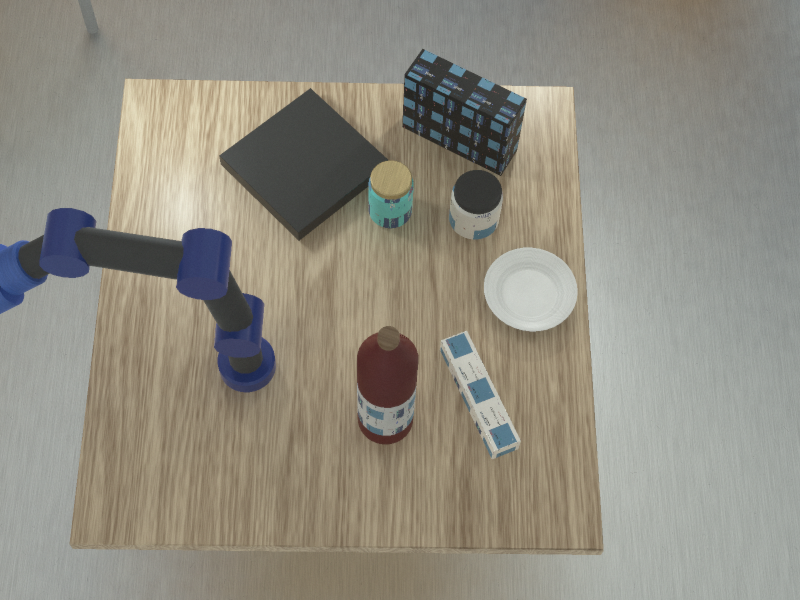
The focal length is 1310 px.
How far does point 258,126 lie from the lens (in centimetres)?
227.1

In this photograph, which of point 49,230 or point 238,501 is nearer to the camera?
point 49,230

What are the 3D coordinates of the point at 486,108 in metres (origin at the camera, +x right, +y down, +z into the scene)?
(0.142, -0.313, 2.144)

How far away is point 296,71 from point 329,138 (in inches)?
36.71

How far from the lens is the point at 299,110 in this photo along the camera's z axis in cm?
228.7

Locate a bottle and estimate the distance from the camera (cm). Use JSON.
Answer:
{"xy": [386, 385], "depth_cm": 183.9}

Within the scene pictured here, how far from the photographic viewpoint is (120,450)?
2.035 metres

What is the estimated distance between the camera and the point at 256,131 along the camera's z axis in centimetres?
226.6

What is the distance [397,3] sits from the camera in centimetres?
324.5

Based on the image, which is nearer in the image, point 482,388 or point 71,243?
point 71,243

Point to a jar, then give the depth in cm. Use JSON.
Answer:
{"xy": [476, 204], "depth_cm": 213.3}

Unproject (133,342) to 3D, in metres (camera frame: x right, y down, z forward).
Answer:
(-0.431, 0.069, 2.117)

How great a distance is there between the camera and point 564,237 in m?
2.222

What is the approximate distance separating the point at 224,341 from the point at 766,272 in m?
1.483

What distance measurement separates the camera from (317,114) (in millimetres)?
2285

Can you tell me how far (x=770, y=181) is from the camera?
9.977 feet

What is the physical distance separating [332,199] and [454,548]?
2.044 feet

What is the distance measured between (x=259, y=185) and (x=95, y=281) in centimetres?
80.9
